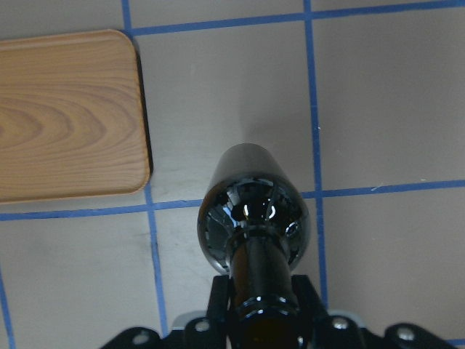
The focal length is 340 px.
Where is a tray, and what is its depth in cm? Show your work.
Location: (65, 116)
Edge pixels: (65, 34), (76, 196)
Size in pixels = √((76 - 65)² + (196 - 34)²) = 162 px
Actual size ≈ 22.3 cm
Depth = focal length × actual size / size in pixels = 340 × 22.3 / 162 = 46.8 cm
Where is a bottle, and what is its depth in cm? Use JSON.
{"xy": [252, 217], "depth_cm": 19.0}
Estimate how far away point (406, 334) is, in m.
0.10
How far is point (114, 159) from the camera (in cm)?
47.4
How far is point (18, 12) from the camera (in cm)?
45.6
